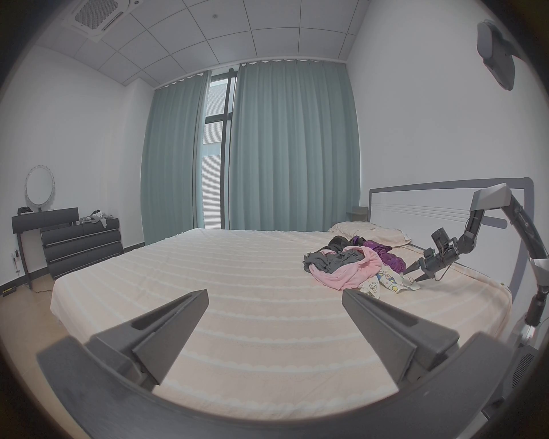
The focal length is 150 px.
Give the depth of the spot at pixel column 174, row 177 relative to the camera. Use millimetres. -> I'd estimate 1889 mm.
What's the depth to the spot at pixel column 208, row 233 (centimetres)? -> 138.7 cm, roughly.
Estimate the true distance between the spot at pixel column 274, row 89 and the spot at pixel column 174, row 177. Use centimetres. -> Close to 190.0 cm.
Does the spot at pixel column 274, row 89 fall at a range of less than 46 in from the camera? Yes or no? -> no
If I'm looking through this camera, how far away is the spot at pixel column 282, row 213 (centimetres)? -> Estimated at 182.6 cm.
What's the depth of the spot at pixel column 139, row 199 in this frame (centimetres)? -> About 195.2 cm from the camera.
